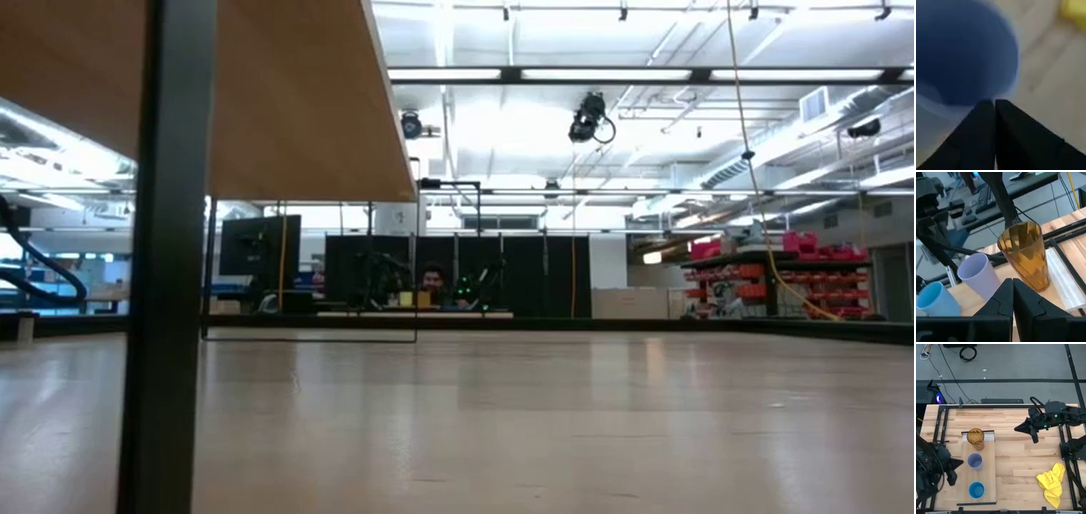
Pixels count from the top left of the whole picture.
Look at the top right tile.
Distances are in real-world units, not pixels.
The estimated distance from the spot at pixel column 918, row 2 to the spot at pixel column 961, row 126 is 12.2 cm.
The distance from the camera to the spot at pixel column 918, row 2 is 18.3 cm.
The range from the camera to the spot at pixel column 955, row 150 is 7.0 cm.
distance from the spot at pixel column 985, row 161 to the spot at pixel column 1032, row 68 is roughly 48.0 cm
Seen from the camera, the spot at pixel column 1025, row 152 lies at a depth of 7.2 cm.
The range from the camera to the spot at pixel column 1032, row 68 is 54.1 cm.
